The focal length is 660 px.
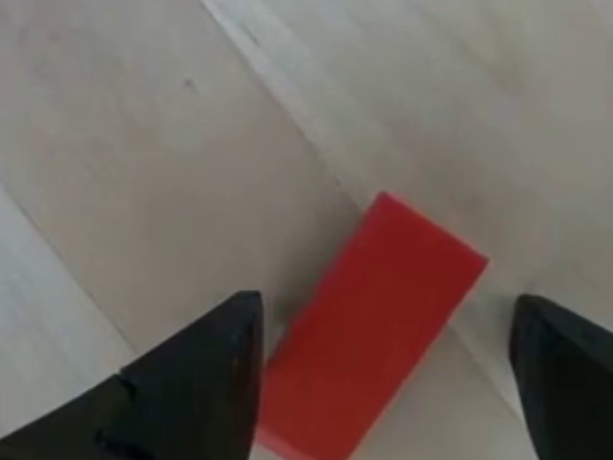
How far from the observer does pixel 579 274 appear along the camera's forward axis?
103 mm

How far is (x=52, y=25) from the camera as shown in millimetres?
108

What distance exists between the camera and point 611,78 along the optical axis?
0.10 meters

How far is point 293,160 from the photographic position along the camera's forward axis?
4.18 inches

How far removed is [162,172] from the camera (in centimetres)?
11.0

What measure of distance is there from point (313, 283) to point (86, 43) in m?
0.05

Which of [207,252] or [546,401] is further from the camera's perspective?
[207,252]

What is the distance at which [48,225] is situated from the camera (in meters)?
0.12

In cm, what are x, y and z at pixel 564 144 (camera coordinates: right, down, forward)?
(4.0, -1.3, 10.0)

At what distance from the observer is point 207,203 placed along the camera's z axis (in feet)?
0.36

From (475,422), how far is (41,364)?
76 mm

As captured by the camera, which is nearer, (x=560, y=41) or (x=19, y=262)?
(x=560, y=41)

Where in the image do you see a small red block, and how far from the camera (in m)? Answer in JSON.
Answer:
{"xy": [366, 334], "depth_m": 0.104}

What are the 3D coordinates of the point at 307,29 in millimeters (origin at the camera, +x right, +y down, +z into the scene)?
(0, -31, 102)

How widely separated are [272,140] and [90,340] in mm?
48

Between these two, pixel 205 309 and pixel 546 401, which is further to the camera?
pixel 205 309

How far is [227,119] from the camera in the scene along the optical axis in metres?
0.11

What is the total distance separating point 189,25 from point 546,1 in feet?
0.18
